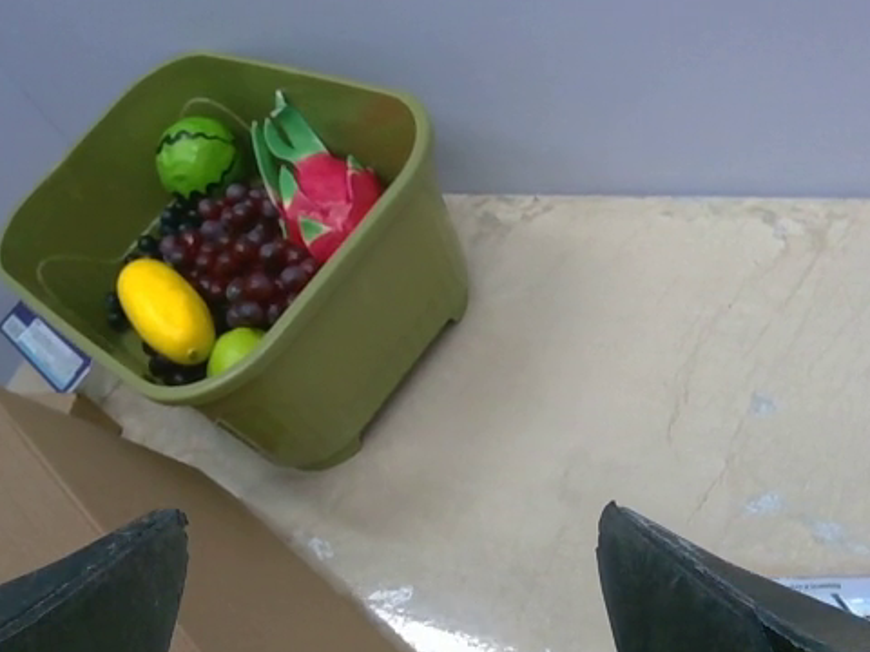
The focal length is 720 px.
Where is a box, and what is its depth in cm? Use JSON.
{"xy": [327, 368], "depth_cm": 48.2}
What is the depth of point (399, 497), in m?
0.540
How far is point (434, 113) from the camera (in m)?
0.599
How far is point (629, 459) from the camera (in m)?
0.483
